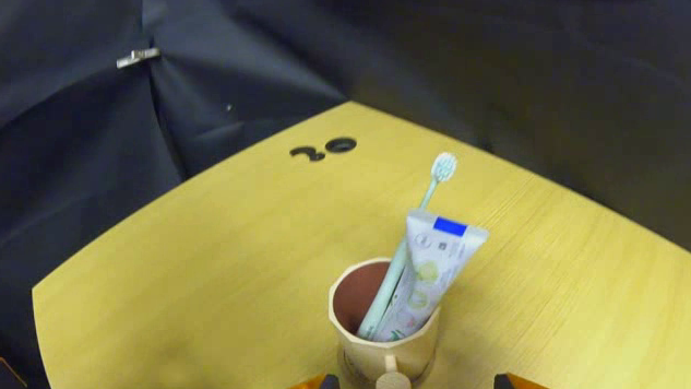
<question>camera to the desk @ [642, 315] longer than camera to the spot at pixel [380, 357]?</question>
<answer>Yes.</answer>
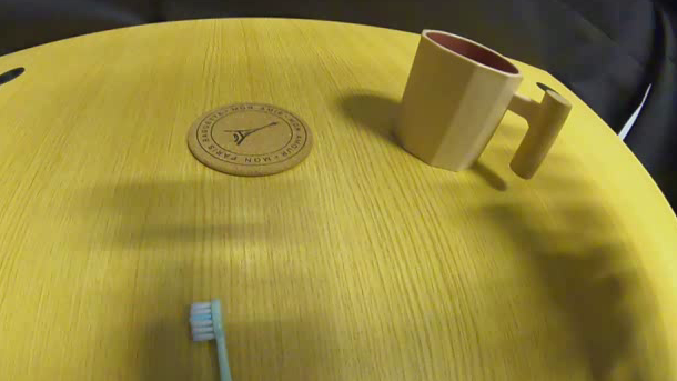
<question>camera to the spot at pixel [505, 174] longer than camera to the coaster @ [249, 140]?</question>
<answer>Yes.</answer>
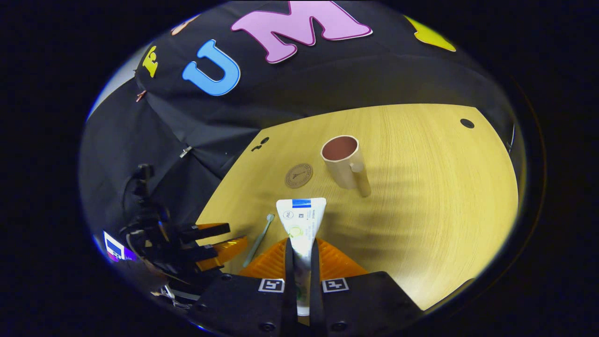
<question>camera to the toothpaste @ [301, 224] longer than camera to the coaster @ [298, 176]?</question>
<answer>No.</answer>
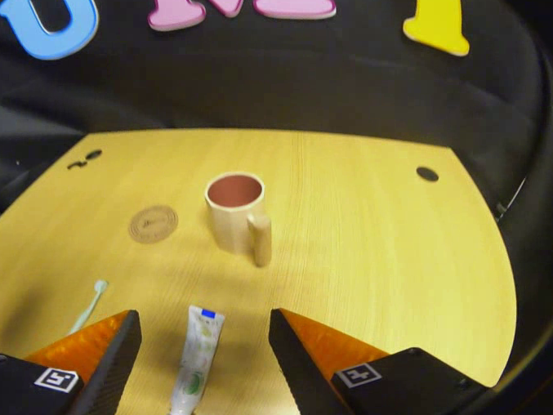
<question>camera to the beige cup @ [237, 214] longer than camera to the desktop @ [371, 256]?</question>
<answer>No.</answer>
